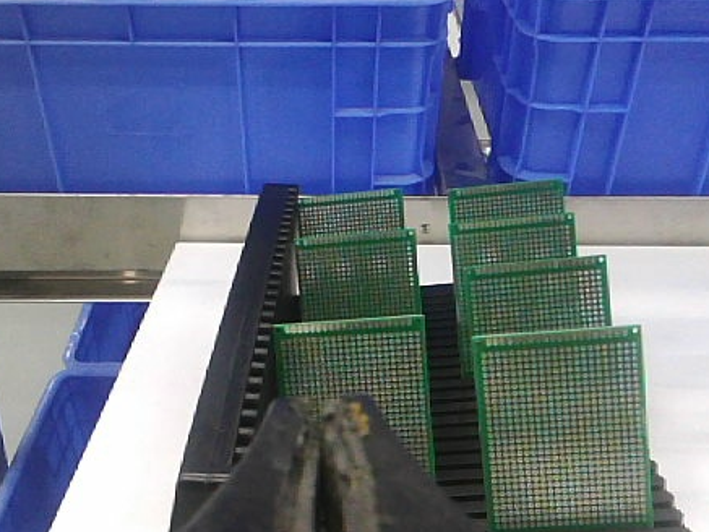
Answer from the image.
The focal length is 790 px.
(1) How far is the black rack at (244, 338) from where the picture was taken? Answer in mm.
Solution: 308 mm.
(2) Do you think the point at (283, 299) or the point at (117, 255) is closer to the camera?
Solution: The point at (283, 299).
(3) depth of the point at (122, 81)
Answer in mm.
Solution: 537 mm.
(4) Please tell me the depth of the point at (560, 205) as seen from the camera. Answer in mm.
Solution: 424 mm.
